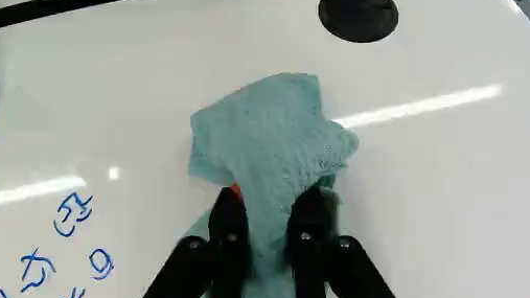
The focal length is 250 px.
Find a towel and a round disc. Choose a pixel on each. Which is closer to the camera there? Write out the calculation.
Towel: at (273, 134), depth ≈ 14.8 cm
Round disc: at (358, 14), depth ≈ 28.5 cm
Comparison: 14.8 < 28.5
Closer to the camera: towel
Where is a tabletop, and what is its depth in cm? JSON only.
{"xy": [456, 223], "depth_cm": 20.2}
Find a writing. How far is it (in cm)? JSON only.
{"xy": [37, 271], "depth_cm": 19.3}
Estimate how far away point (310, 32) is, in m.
0.278
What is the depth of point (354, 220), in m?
0.204
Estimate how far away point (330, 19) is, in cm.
28.3
